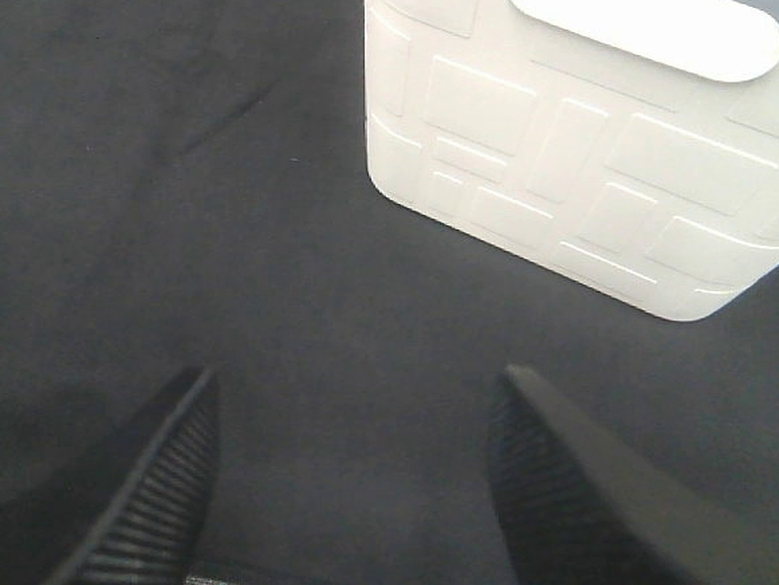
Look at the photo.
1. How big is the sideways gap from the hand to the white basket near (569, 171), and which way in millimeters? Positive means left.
-98
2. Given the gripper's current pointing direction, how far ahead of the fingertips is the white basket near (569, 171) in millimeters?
184
